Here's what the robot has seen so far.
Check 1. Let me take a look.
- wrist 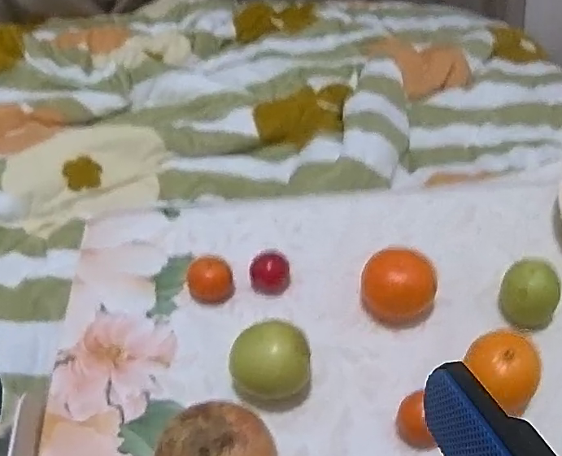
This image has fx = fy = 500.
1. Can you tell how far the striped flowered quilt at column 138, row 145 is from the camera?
31.5 inches.
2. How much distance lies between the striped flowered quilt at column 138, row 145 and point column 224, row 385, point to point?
21.9 inches.
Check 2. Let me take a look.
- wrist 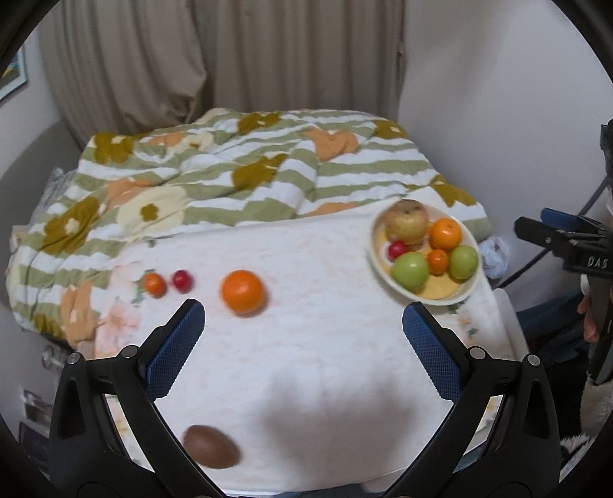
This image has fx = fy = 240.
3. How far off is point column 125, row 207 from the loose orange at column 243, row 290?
26.6 inches.
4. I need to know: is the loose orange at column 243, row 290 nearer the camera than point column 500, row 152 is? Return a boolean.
True
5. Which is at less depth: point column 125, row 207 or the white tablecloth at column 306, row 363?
The white tablecloth at column 306, row 363.
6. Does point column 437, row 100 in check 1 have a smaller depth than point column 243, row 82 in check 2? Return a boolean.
True
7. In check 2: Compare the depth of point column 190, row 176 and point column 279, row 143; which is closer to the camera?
Point column 190, row 176.
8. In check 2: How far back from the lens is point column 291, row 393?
9.0 inches.
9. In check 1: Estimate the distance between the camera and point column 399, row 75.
36.9 inches.
